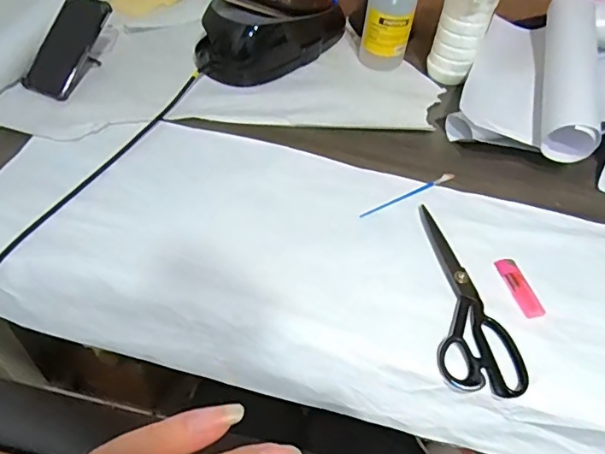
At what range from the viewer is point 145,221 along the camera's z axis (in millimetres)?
619

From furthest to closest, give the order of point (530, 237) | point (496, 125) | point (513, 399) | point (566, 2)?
1. point (566, 2)
2. point (496, 125)
3. point (530, 237)
4. point (513, 399)

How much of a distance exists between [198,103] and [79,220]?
26.6 centimetres

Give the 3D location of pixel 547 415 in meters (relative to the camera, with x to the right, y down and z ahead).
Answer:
(0.241, 0.186, 0.498)

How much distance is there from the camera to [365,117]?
78.7 centimetres

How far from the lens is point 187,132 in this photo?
727 millimetres

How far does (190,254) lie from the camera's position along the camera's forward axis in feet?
1.95

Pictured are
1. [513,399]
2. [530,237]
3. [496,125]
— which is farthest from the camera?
[496,125]

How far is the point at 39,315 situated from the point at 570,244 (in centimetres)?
61.7

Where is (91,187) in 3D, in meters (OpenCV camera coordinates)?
(-0.270, -0.050, 0.640)

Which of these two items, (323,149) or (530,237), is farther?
(323,149)

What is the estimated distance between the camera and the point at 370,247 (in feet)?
2.03

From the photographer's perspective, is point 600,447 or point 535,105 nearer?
point 600,447

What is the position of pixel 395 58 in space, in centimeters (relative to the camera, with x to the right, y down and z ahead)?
(16.1, -29.3, 87.6)

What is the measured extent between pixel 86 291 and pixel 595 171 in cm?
69.1

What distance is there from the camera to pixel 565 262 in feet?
1.97

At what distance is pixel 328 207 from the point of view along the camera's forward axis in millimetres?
652

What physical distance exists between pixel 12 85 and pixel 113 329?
0.45 m

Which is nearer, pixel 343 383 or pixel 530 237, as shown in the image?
pixel 343 383

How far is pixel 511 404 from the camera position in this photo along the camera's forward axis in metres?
0.50

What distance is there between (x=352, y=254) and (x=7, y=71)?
1.878ft

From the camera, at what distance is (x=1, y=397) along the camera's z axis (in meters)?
0.18

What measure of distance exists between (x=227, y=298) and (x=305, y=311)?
0.09 meters
